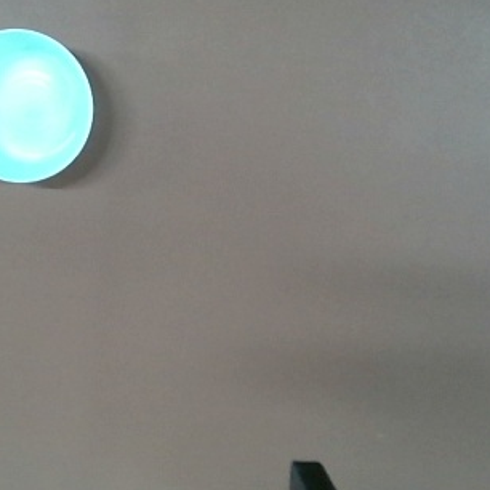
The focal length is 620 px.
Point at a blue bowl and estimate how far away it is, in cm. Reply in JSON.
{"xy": [20, 108], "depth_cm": 53.0}
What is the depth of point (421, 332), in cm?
55.4
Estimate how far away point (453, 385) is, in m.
0.563
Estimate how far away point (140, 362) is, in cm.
57.7
